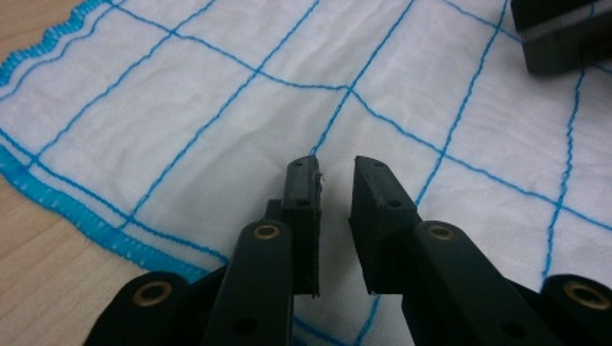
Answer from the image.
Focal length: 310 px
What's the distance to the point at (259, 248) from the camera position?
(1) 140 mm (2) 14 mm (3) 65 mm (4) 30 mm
3
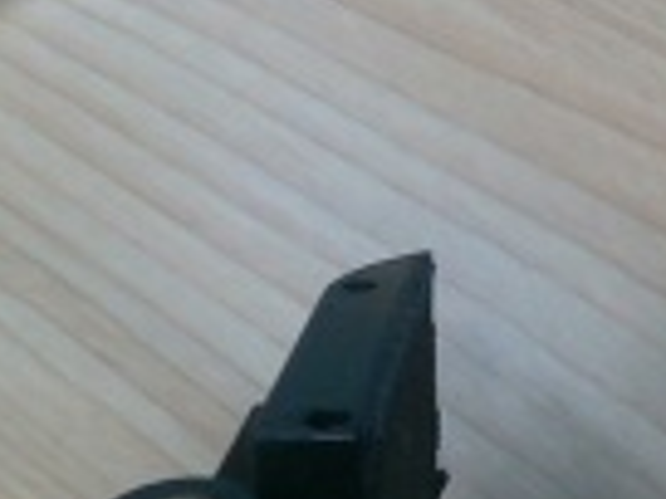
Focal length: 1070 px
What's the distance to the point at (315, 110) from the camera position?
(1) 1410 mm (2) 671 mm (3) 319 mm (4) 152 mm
4
